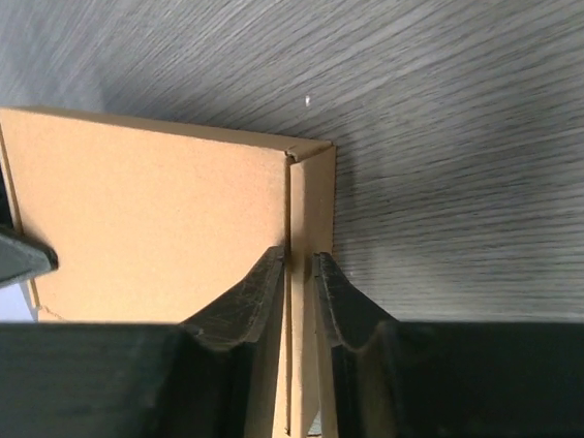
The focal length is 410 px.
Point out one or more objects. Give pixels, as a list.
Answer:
- thin side wall (309, 272)

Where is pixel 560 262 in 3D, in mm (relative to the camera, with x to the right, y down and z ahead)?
(77, 13, 113)

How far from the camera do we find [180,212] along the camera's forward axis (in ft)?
0.570

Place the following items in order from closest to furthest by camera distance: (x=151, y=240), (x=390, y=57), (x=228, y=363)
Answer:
(x=228, y=363) < (x=390, y=57) < (x=151, y=240)

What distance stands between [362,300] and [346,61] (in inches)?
3.48

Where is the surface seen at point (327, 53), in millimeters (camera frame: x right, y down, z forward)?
(13, -61, 146)

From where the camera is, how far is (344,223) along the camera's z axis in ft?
0.540

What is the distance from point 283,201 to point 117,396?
0.113 m

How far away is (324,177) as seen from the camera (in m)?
0.151

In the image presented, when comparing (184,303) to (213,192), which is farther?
(184,303)

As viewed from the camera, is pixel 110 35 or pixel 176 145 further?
pixel 110 35

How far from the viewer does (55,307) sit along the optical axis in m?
0.263

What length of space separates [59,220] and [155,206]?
0.084 m

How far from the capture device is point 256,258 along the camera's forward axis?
0.520ft

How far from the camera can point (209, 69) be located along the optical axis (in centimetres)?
19.4

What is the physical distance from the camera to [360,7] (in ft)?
0.434

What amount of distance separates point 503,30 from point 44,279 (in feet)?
0.910

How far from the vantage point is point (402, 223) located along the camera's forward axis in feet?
0.479
